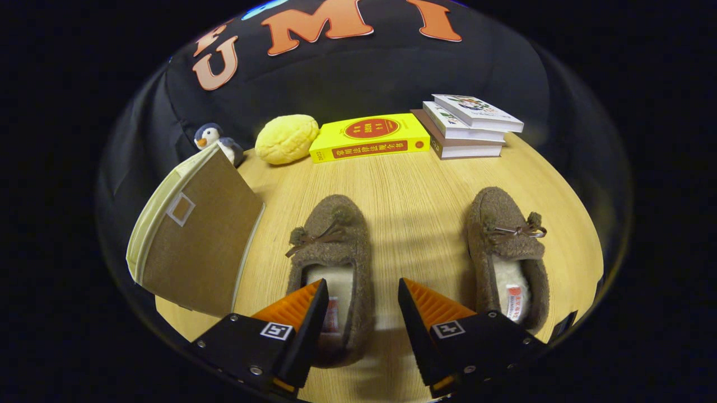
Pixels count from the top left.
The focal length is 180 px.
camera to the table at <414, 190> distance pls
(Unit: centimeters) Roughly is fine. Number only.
30

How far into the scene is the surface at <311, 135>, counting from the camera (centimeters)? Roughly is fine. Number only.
40

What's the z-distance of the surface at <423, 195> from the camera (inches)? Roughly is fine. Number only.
11

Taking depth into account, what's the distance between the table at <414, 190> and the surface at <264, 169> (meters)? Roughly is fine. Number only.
0.39

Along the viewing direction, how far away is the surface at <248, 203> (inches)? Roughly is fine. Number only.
11

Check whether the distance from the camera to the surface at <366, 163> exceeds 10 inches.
yep

